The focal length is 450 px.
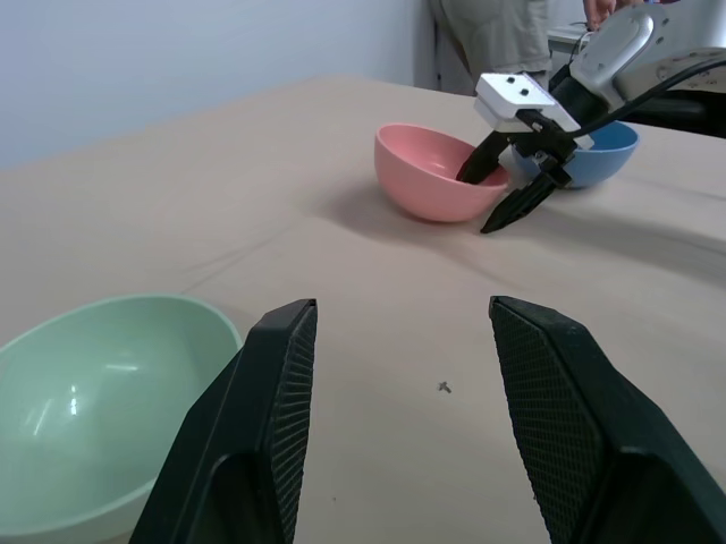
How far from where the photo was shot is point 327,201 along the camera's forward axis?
0.440 meters

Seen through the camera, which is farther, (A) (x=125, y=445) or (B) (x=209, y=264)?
(B) (x=209, y=264)

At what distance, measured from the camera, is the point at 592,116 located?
0.349 meters

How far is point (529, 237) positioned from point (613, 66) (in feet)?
0.463

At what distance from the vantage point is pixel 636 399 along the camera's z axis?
0.062 meters

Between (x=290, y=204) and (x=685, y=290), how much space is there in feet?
1.103

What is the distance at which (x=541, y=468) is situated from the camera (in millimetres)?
75

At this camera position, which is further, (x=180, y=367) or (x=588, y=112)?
(x=588, y=112)

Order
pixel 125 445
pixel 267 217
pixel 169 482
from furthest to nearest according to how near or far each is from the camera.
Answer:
pixel 267 217
pixel 125 445
pixel 169 482

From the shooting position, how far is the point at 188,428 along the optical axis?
0.206 ft

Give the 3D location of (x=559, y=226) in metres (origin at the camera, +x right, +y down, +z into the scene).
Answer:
(0.175, -0.043, 0.396)

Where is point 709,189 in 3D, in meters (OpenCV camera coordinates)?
(0.356, -0.087, 0.453)

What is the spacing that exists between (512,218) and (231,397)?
0.360 m

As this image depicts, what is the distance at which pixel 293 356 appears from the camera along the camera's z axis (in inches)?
2.94

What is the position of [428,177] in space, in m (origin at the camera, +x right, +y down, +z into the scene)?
(0.053, -0.079, 0.364)

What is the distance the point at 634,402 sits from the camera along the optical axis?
2.44 inches

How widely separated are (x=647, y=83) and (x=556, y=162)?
81mm

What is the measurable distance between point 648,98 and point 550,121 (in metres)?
0.069

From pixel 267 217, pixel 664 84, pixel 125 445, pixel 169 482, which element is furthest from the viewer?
pixel 267 217

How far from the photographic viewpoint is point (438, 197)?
0.376 meters

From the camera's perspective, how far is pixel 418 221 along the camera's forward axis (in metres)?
0.410

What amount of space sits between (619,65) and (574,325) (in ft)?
1.100
